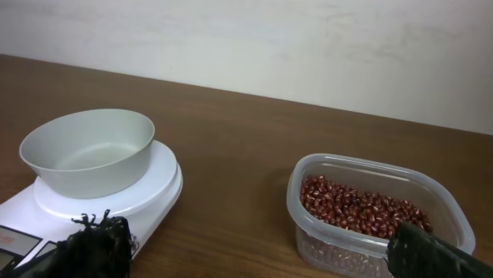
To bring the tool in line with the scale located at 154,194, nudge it left.
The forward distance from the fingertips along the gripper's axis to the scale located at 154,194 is 6 in.
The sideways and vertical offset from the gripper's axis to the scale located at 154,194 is 5 in to the left and 4 in down.
